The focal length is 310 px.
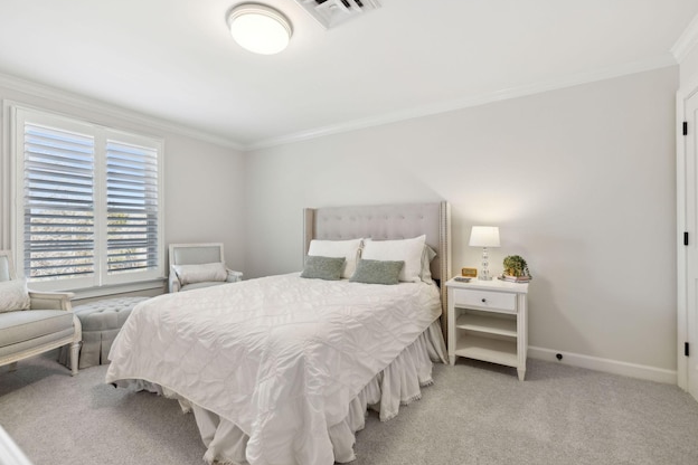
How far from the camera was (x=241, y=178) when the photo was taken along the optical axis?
4.79 meters

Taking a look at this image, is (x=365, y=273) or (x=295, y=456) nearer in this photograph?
(x=295, y=456)

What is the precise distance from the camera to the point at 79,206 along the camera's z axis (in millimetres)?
3099

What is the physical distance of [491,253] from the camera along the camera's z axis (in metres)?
2.99

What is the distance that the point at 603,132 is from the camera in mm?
2532

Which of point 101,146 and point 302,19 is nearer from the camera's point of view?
point 302,19

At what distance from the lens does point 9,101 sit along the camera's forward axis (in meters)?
2.71

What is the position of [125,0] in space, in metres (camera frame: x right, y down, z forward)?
(-1.30, -1.35, 1.80)

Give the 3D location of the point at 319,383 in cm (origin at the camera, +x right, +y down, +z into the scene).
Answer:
(-13, 67, 136)

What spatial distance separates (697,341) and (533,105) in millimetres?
2131

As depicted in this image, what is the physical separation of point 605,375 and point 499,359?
2.80 ft

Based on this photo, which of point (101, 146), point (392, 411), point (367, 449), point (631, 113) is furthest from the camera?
point (101, 146)

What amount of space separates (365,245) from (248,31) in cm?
210

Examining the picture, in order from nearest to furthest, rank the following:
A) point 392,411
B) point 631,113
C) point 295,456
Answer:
point 295,456 → point 392,411 → point 631,113

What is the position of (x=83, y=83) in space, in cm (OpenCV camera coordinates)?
(-240, -135, 279)

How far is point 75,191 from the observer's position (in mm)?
3067

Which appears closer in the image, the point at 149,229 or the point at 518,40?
the point at 518,40

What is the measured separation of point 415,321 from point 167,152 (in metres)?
3.59

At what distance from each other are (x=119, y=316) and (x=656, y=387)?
4324 millimetres

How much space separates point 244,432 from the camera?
1.41 m

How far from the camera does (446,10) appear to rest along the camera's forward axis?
1.87 m

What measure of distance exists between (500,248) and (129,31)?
340 cm

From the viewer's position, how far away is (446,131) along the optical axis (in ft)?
10.6
